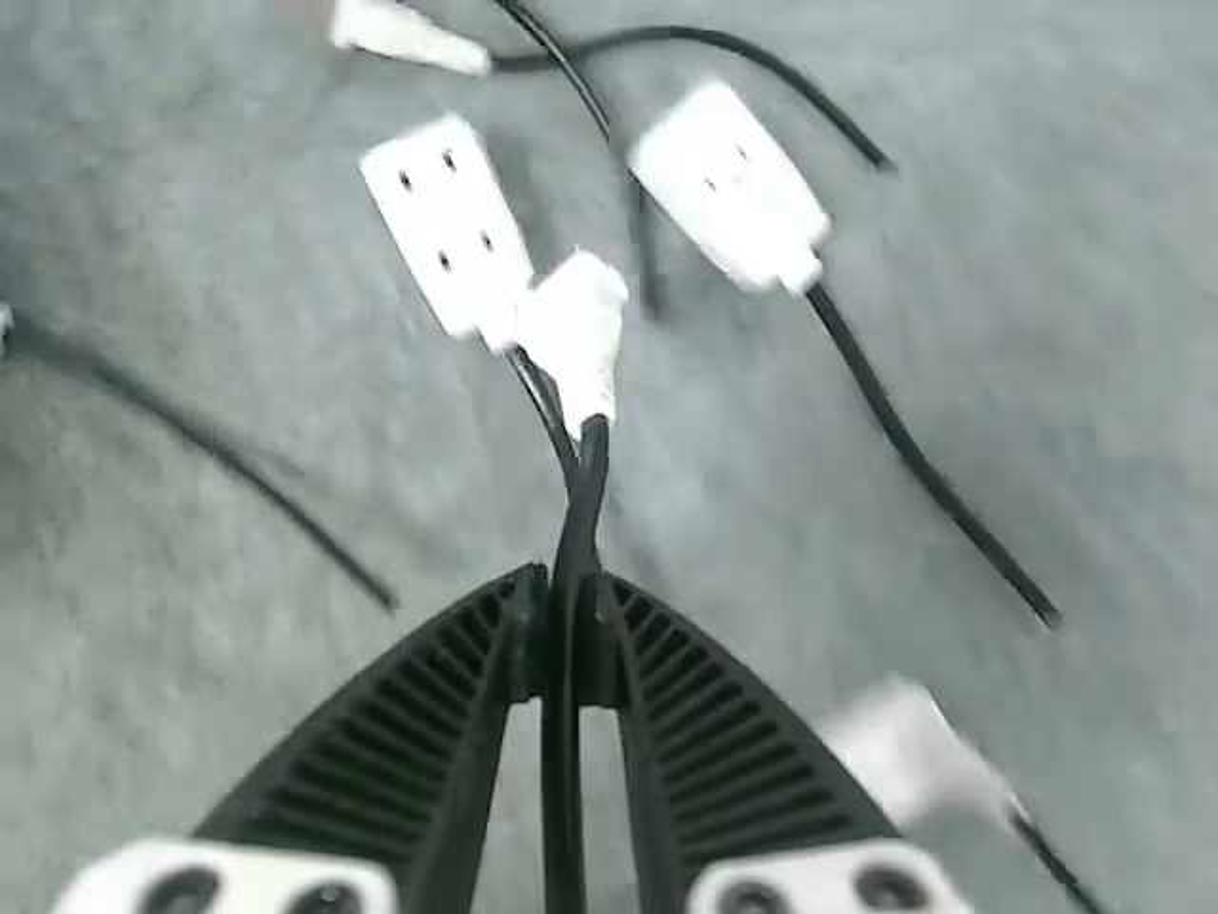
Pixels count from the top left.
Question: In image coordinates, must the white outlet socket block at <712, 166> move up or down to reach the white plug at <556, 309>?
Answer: Down.

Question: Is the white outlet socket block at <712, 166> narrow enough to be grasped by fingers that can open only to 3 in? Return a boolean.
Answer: True

